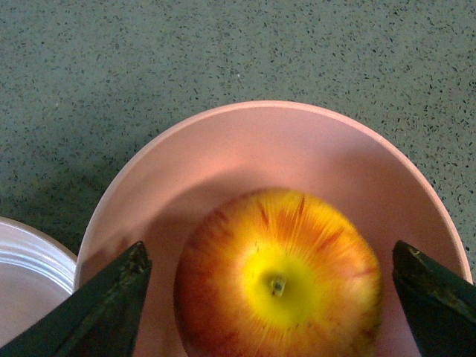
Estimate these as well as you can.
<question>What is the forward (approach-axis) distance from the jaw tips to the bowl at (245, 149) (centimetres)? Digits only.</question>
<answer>4.4</answer>
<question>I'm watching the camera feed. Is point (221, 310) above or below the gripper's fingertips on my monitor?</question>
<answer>below</answer>
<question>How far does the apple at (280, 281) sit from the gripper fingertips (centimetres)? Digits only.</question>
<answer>1.9</answer>
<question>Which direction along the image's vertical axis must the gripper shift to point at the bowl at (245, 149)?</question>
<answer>up</answer>
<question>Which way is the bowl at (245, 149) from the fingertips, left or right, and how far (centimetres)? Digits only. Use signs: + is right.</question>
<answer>-0.5</answer>
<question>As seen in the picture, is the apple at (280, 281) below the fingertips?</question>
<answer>yes</answer>
